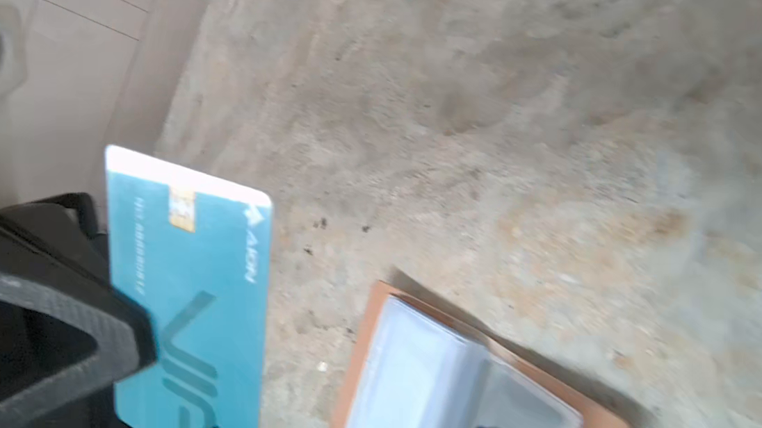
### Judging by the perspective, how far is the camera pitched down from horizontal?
49°.

